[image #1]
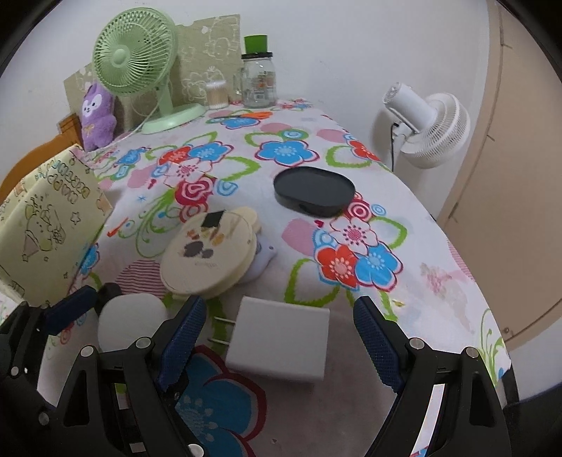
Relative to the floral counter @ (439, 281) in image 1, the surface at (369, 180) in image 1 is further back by 9 centimeters.
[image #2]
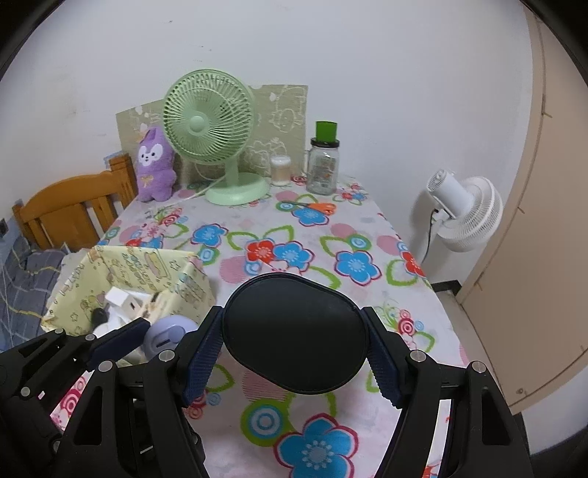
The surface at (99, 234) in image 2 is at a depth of 70 centimeters.
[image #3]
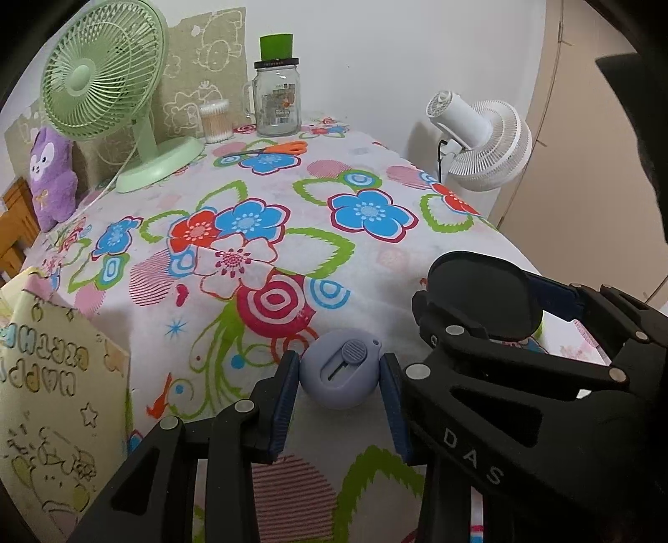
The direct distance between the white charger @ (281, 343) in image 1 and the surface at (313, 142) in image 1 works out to 28 centimeters.
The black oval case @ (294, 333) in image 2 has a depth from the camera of 10 centimeters.
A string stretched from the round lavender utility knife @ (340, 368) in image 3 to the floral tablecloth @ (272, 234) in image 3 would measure 13 centimeters.
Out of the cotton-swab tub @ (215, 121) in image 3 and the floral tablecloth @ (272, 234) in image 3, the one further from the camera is the cotton-swab tub.
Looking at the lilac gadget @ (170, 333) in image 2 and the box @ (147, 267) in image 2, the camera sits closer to the lilac gadget.
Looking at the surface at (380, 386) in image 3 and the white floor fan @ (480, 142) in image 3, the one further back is the white floor fan @ (480, 142) in image 3.
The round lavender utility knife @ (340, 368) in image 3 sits 12 centimeters from the camera.
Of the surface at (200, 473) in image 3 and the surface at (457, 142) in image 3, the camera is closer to the surface at (200, 473) in image 3.
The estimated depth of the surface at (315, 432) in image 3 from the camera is 12 centimeters.
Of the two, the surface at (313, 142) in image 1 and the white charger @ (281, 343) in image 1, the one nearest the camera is the white charger @ (281, 343) in image 1.
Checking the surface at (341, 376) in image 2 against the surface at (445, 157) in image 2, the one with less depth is the surface at (341, 376) in image 2.
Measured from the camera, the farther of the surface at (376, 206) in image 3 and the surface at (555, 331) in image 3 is the surface at (376, 206) in image 3.
